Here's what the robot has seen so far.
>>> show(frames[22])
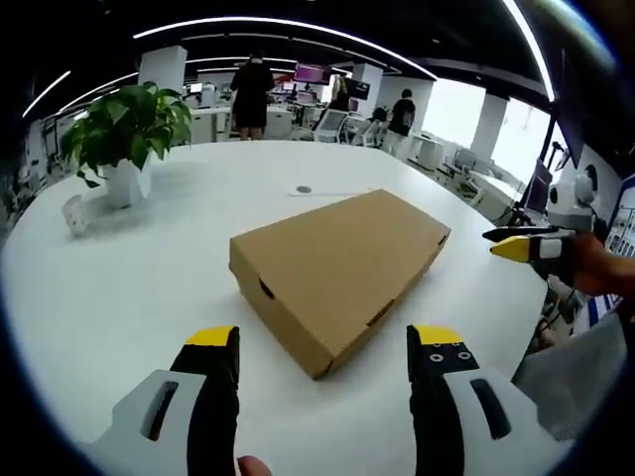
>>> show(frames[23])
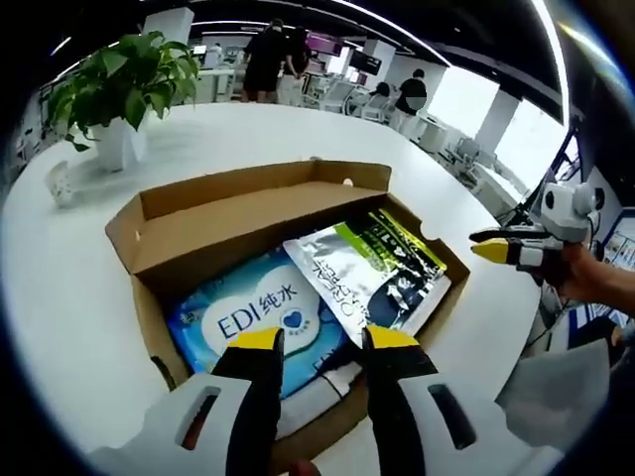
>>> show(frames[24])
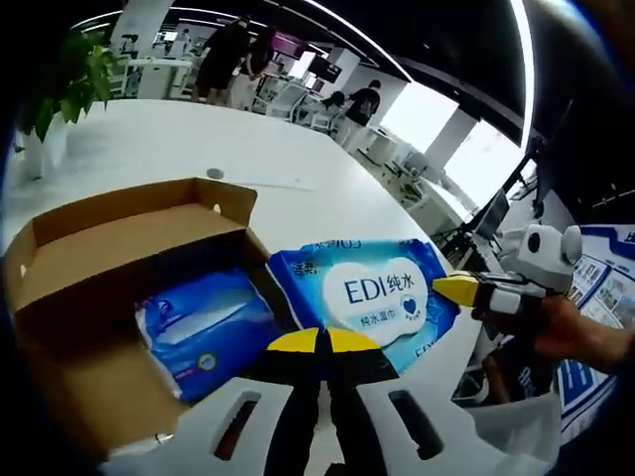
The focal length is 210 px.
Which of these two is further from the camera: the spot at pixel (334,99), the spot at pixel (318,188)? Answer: The spot at pixel (334,99).
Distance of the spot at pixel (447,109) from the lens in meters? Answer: 3.675 metres.
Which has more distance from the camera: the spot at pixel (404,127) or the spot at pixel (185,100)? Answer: The spot at pixel (404,127).
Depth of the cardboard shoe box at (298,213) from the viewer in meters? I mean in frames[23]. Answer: 0.189 metres.
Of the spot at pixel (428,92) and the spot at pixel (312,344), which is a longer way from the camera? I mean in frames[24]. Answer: The spot at pixel (428,92).
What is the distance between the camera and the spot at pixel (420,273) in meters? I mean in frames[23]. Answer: 0.208 metres.
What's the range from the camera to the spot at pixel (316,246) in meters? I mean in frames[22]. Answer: 0.221 metres.
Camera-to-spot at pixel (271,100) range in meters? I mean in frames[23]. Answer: 2.286 metres.
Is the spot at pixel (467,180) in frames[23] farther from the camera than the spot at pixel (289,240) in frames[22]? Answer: Yes.
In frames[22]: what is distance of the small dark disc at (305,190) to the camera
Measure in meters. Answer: 0.527 metres.
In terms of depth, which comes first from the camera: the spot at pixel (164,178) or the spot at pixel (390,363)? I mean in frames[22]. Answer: The spot at pixel (390,363).
